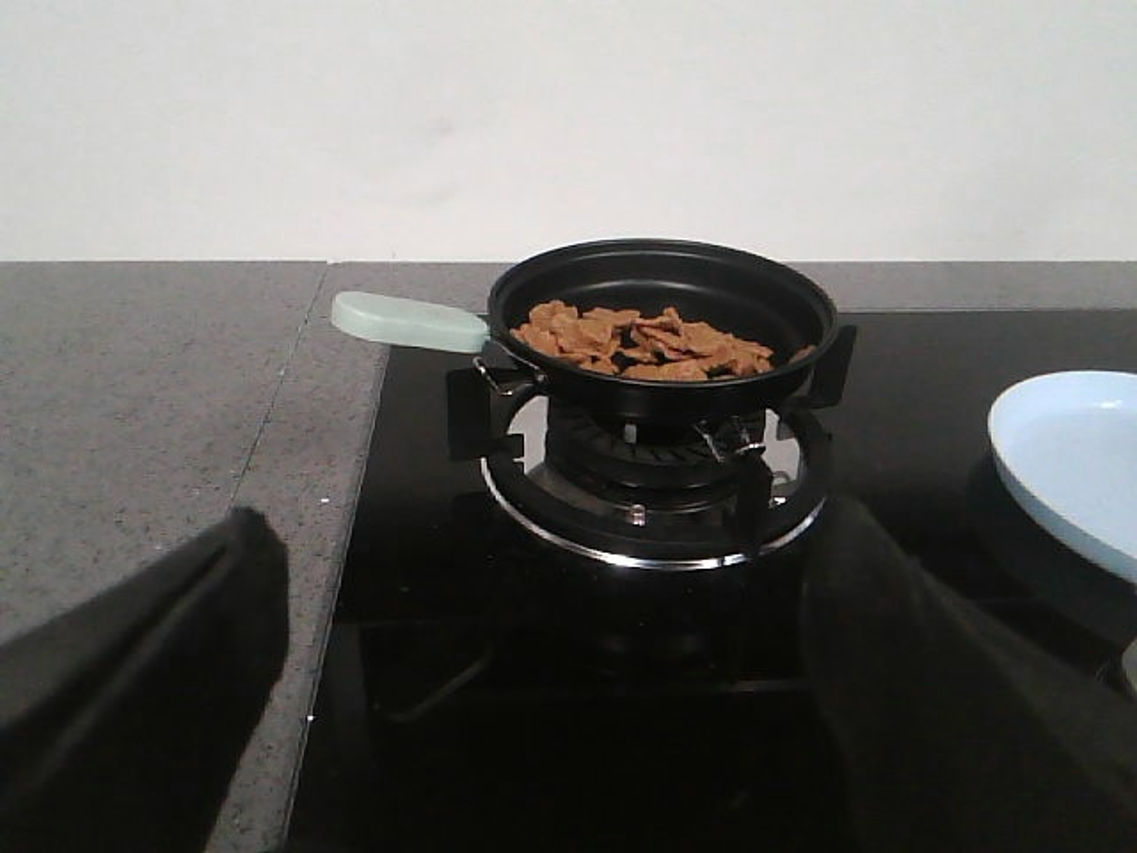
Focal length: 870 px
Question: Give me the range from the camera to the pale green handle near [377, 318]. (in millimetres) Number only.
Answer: 328

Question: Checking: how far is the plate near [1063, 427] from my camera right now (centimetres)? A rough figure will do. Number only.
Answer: 48

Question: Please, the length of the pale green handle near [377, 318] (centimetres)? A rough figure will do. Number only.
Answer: 6

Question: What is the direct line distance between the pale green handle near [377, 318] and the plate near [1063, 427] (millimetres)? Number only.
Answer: 374

